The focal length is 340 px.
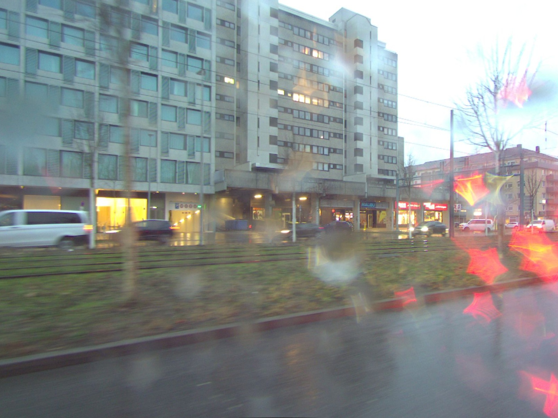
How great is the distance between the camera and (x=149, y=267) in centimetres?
820

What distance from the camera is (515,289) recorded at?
6.99 metres

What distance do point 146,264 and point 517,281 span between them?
339 inches

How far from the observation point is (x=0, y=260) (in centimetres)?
944

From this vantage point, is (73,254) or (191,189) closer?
(73,254)

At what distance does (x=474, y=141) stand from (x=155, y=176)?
3133 cm

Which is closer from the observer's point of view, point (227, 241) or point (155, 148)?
point (227, 241)

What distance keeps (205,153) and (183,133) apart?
10.0 feet

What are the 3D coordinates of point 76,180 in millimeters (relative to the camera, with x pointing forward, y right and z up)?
(31898, -18765, 2524)

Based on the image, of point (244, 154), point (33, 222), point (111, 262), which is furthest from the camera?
point (244, 154)

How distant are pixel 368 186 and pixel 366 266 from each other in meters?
41.8

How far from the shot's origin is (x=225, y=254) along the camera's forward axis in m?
11.2

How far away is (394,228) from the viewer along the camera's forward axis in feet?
150

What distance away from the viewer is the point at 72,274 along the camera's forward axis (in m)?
7.22

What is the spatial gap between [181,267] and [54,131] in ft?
101

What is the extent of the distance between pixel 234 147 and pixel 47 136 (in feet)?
86.2

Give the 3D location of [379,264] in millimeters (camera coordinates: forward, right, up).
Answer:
(9218, 2722, -1447)

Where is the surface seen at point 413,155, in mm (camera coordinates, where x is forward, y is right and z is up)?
(24518, 9588, 3641)

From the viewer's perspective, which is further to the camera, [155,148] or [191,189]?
[191,189]

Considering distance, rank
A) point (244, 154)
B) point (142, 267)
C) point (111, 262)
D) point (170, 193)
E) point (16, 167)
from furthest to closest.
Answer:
1. point (244, 154)
2. point (170, 193)
3. point (16, 167)
4. point (111, 262)
5. point (142, 267)

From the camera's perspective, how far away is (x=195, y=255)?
1096 centimetres

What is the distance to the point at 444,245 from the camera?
15.2 m

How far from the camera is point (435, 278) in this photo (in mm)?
7170
